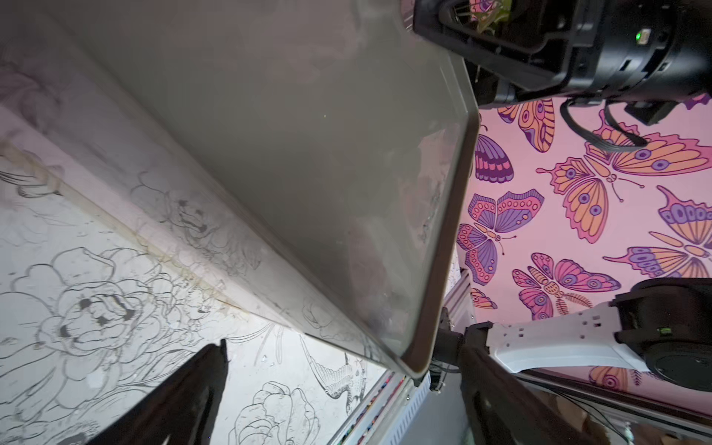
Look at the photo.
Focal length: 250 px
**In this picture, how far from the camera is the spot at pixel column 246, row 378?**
approximately 10.6 inches

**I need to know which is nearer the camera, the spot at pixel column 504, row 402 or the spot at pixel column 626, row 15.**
the spot at pixel column 504, row 402

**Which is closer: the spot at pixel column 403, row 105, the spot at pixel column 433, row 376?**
the spot at pixel column 403, row 105

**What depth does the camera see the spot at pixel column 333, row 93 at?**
approximately 3.8 inches

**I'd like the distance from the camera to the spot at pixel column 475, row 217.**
approximately 29.6 inches

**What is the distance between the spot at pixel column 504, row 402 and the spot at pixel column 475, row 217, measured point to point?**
approximately 29.9 inches

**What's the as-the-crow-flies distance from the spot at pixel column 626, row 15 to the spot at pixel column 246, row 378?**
approximately 14.9 inches

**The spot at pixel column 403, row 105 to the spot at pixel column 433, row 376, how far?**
approximately 23.0 inches

